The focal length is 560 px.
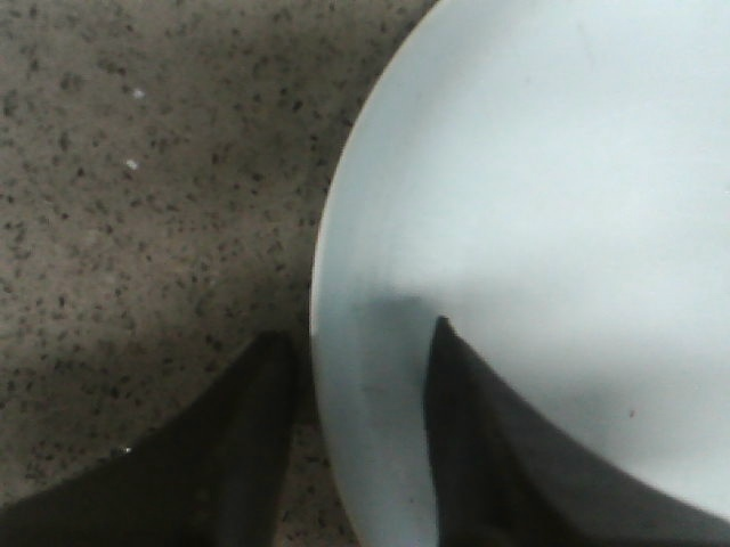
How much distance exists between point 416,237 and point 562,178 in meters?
0.039

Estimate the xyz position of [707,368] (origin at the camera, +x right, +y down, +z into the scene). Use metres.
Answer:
(0.083, 0.029, 0.137)

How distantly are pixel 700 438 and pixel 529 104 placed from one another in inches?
3.57

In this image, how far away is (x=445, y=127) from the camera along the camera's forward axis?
0.127m

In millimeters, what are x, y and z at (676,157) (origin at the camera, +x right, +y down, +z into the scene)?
(76, -22, 138)

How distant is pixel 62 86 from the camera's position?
0.125 meters

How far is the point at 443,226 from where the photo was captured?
13.0 centimetres

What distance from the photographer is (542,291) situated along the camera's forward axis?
0.438ft

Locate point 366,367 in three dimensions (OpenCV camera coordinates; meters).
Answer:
(0.000, 0.026, 0.123)

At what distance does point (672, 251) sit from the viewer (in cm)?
13.7

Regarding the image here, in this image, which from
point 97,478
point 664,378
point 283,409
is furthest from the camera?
point 664,378

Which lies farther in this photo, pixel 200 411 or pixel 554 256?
pixel 554 256

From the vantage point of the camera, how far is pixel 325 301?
0.117m

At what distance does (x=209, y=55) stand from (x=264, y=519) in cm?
9.8

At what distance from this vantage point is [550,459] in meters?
0.075

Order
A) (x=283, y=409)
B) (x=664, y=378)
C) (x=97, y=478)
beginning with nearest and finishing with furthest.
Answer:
(x=97, y=478)
(x=283, y=409)
(x=664, y=378)

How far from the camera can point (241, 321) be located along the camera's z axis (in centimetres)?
12.6

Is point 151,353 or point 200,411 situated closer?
point 200,411

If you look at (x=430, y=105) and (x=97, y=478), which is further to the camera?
(x=430, y=105)

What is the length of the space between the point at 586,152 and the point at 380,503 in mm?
94

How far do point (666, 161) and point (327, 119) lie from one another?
0.083 meters

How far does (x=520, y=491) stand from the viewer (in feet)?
0.235

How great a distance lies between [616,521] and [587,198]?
0.089m
